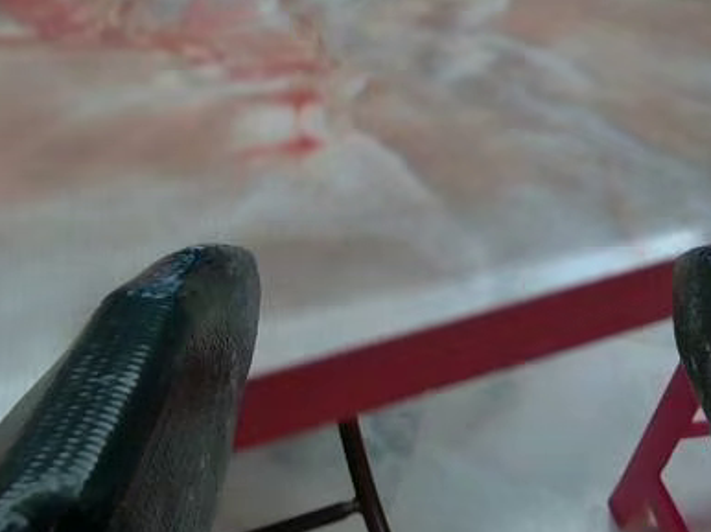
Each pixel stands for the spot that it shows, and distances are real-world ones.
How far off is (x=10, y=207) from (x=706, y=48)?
19.2 centimetres

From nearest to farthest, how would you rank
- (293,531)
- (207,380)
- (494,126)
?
(207,380) → (494,126) → (293,531)

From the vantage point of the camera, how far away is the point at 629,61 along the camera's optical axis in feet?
0.68

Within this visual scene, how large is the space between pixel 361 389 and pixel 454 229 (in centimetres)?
4.0

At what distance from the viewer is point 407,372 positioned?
5.67 inches

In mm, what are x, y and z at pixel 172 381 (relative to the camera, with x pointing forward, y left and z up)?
(70, 16, -10)

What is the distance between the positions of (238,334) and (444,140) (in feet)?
0.32

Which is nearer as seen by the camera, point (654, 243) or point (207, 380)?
point (207, 380)

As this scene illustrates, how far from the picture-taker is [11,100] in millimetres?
210

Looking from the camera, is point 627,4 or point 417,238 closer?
point 417,238

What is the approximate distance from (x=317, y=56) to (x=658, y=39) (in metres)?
0.10

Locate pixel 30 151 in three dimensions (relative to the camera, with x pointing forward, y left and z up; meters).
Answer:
(0.190, 0.080, 0.029)

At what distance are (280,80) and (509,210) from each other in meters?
0.08

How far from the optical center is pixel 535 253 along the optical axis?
151 millimetres

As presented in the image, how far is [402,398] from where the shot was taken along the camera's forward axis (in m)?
0.15

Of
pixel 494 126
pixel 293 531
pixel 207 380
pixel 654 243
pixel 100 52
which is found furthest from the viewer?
pixel 293 531

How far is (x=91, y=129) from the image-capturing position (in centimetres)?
19.5

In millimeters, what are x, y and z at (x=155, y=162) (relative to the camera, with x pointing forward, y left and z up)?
(181, 47, 25)

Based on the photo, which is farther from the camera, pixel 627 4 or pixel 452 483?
pixel 452 483

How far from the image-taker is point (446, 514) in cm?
89.5

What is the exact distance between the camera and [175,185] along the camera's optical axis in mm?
174

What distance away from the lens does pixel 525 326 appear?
14.7 cm

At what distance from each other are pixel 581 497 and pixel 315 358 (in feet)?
2.79
